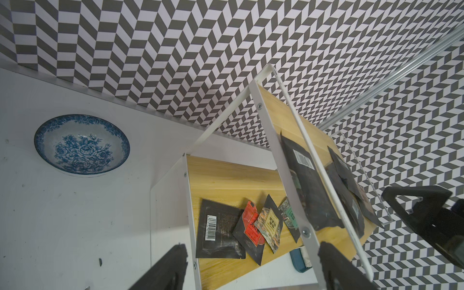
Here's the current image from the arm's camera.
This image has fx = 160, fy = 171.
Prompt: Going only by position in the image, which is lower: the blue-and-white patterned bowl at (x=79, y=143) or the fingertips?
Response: the fingertips

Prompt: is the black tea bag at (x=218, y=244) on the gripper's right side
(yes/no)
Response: no

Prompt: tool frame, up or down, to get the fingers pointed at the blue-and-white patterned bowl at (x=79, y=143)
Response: down

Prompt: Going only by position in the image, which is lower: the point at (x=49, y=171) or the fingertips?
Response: the fingertips

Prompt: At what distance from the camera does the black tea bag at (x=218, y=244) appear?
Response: 25.1 cm

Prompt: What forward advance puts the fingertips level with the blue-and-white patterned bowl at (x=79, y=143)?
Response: 22.2 cm

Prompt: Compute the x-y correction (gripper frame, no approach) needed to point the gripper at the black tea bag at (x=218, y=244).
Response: left by 3.8 cm and down by 14.3 cm

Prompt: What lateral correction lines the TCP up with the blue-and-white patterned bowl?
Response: left by 31.3 cm

